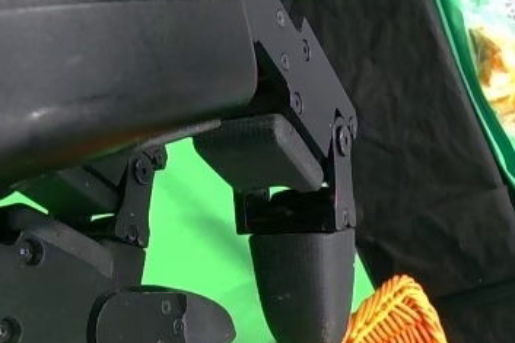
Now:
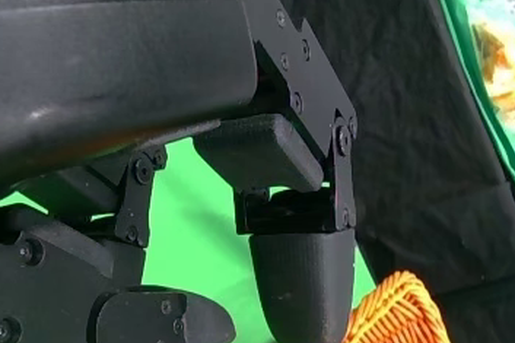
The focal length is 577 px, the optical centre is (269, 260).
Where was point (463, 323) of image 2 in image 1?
[461, 326]
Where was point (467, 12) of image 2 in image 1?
[464, 17]
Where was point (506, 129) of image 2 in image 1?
[503, 132]
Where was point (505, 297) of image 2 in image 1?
[503, 299]
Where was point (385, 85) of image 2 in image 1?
[383, 89]
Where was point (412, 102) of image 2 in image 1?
[409, 106]
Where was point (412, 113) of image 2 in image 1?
[409, 116]
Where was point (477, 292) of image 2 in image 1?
[475, 295]
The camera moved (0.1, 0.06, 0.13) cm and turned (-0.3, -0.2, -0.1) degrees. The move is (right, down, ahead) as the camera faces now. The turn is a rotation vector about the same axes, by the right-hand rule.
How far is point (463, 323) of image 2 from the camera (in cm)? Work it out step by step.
Same point in image 1: (461, 326)
Lens distortion: small
With the camera's turn undone = (461, 326) rotated by (0.3, 0.2, 0.1) degrees = (463, 323)
Shift in x = 463 - 463 = 0 px, too small to triangulate
Depth by eye: about 79.7 cm
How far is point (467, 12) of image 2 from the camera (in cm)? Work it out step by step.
Same point in image 1: (464, 17)
Lens distortion: small
With the camera's turn undone = (464, 17) rotated by (0.3, 0.2, 0.1) degrees = (467, 13)
Shift in y = 13 - 12 = 1 px, too small to triangulate
Depth by eye: about 71.1 cm
